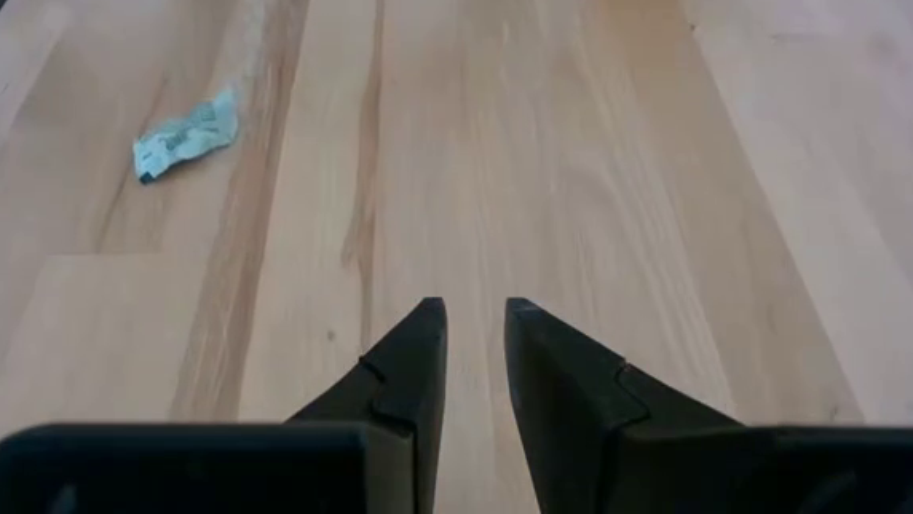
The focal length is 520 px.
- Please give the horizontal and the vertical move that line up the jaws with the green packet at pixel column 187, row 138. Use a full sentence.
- Move 12.4 cm to the left and 1.1 cm up to align with the green packet at pixel column 187, row 138.
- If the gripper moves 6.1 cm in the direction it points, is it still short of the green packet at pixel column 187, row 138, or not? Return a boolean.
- True
